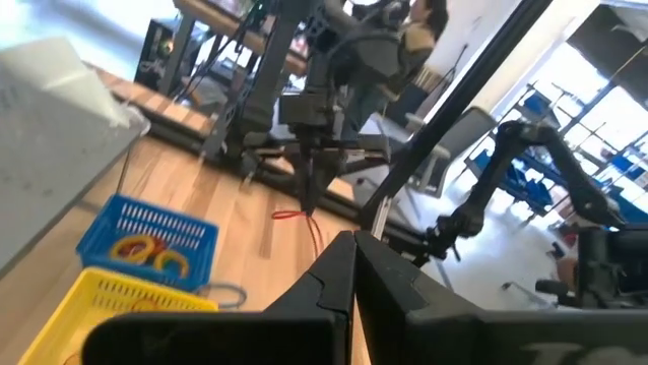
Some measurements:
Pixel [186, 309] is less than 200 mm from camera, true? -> nope
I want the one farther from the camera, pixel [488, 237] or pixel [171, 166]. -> Pixel [488, 237] is further away.
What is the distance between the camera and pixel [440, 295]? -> About 63 mm.
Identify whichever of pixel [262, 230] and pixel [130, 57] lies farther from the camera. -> Pixel [130, 57] is further away.
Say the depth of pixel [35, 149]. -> Roughly 323 mm.
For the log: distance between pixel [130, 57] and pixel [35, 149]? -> Around 2747 mm.
